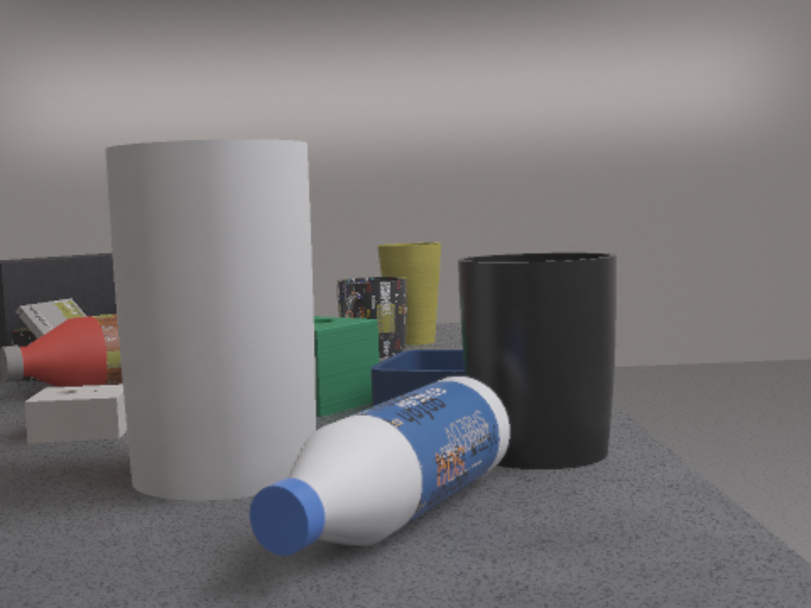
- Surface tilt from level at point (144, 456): 88 degrees
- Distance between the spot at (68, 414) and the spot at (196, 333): 0.219 m
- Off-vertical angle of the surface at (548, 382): 4 degrees
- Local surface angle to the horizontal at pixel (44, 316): 46 degrees
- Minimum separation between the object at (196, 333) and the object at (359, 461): 0.052 m
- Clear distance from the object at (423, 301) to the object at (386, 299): 0.021 m
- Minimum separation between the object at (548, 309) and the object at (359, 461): 0.022 m
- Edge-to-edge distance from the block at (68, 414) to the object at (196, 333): 0.085 m
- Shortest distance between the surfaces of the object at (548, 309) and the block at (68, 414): 0.255 m
